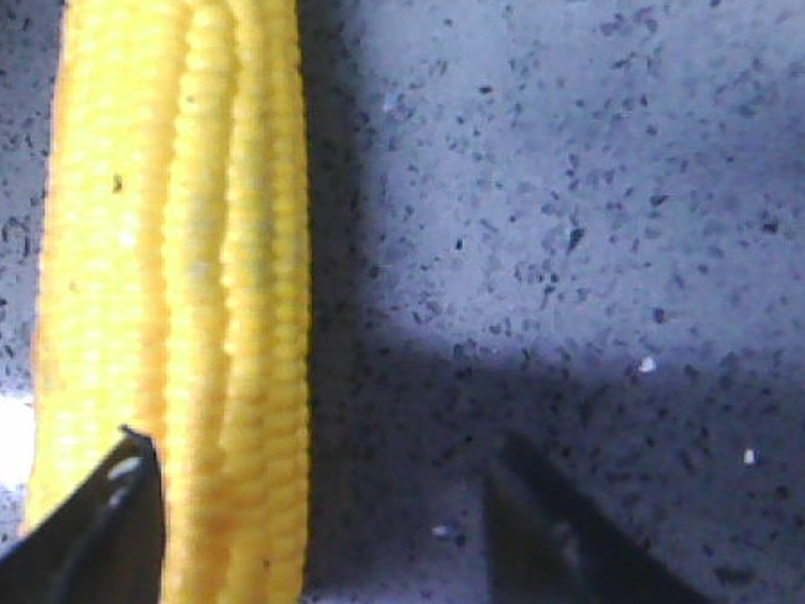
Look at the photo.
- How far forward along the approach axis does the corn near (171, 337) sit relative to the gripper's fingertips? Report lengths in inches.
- About 0.9in.
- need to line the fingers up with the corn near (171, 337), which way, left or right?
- Left, as far as I can tell.
